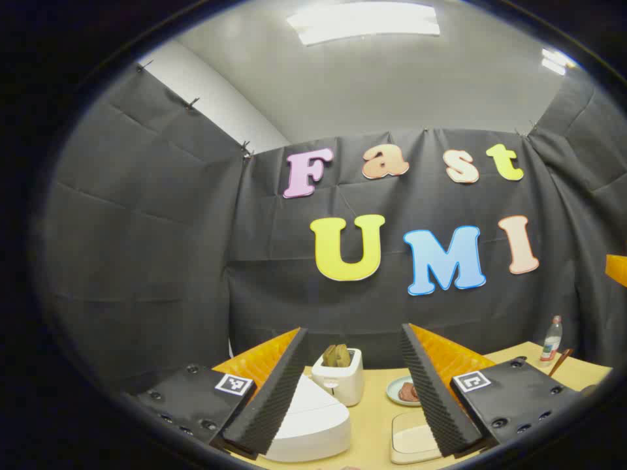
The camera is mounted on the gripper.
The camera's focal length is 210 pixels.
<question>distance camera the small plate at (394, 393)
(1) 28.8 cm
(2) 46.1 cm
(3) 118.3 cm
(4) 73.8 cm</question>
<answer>2</answer>
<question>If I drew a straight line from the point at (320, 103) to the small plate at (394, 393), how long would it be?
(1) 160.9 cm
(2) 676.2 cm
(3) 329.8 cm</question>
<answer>3</answer>
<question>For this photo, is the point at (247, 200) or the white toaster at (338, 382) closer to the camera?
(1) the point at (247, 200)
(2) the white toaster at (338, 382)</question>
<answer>2</answer>
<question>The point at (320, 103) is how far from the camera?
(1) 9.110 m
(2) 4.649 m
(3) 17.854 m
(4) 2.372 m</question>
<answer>4</answer>
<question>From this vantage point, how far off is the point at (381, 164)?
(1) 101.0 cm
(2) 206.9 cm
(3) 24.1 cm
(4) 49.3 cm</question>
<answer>1</answer>
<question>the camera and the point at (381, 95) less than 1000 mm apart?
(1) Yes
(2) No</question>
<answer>2</answer>
